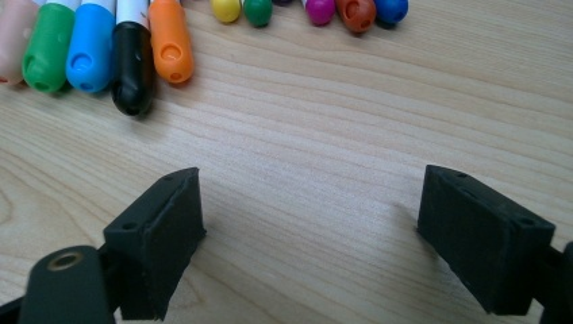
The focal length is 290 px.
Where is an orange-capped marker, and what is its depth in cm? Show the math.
Pixel: (173, 61)
Edges: (151, 43), (189, 38)
Size in pixels = √((189 - 151)² + (43 - 38)²) = 38 px
Real size ≈ 1.6 cm
Distance from the camera = focal length · real size / size in pixels = 290 · 1.6 / 38 = 12.2 cm
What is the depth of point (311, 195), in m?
0.109
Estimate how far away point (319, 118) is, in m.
0.126
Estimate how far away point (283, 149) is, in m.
0.118
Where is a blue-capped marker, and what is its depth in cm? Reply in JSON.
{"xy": [88, 64], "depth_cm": 12.3}
